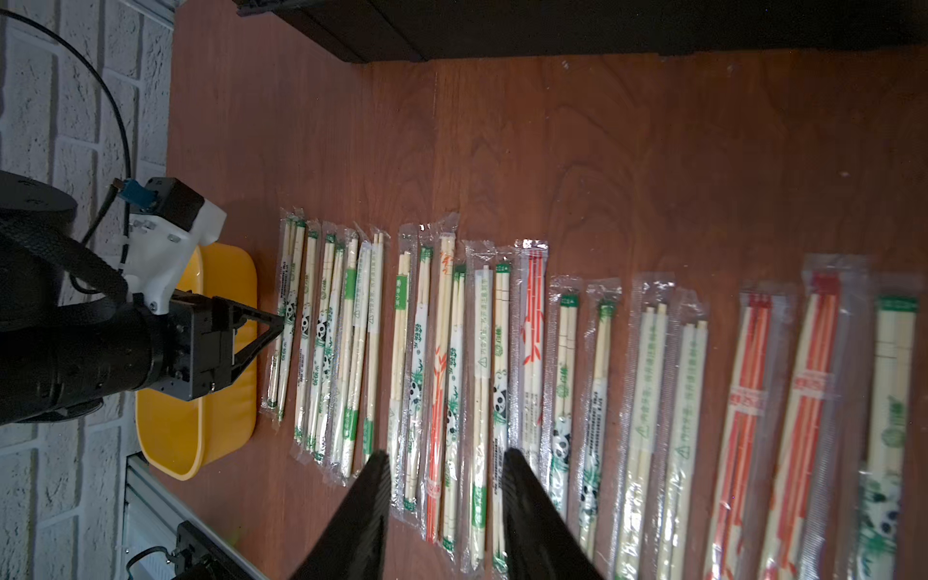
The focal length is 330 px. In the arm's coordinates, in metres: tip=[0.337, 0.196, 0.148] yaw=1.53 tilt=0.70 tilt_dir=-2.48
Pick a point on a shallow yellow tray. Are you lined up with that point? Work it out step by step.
Shallow yellow tray: pixel (208, 426)
Going straight down, the gripper lands at: (554, 381)
Error right in the picture ≈ -0.316 m
Error up in the picture ≈ -0.065 m
Picture right, in the arm's axes = (cos(yaw), sin(yaw)) = (cos(1.53), sin(1.53)) = (0.041, 0.999)
Picture up, in the arm's axes = (-sin(yaw), cos(yaw)) = (-0.999, 0.041)
Move = error right × picture right + error up × picture up = -0.316 × (0.041, 0.999) + (-0.065) × (-0.999, 0.041) = (0.052, -0.318) m
Goal = tip + move = (0.337, 0.196) + (0.052, -0.318) = (0.389, -0.122) m
Length of the move = √(0.052² + (-0.318)²) = 0.322 m
Lined up (within 0.02 m)? 0.322 ≥ 0.02, so no
